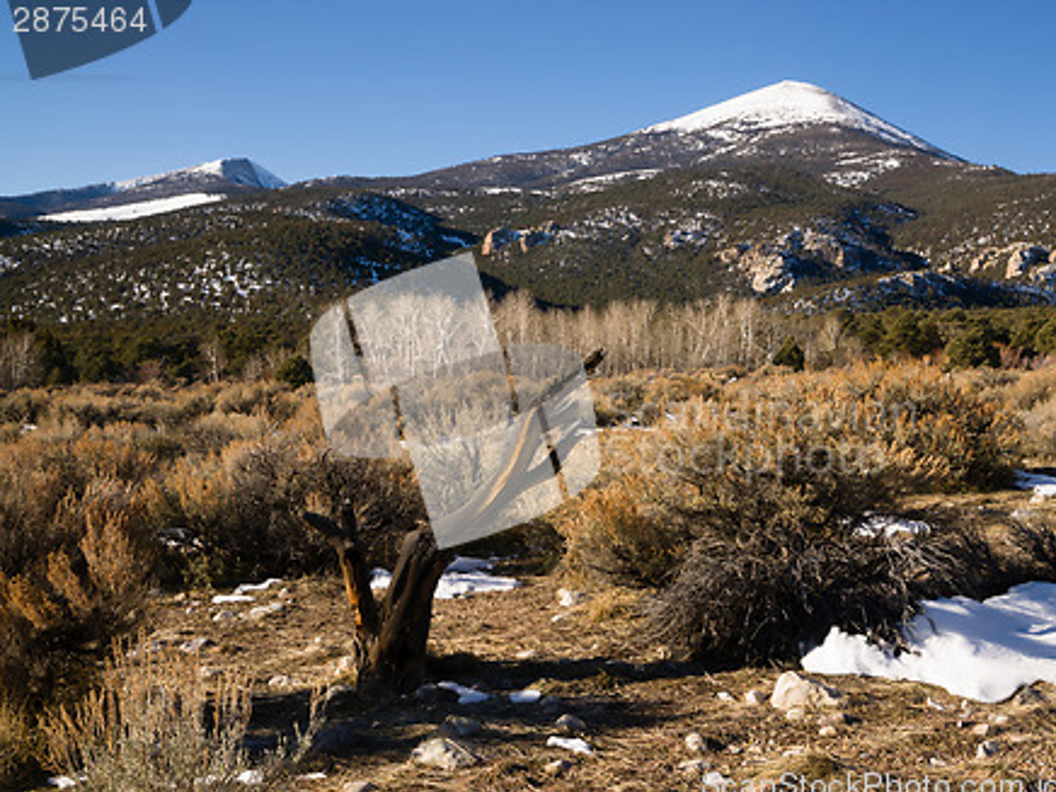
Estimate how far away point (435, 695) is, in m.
3.585
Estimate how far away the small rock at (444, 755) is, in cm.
283.8
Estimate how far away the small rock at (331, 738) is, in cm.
298.4
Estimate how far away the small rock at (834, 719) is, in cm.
320.3
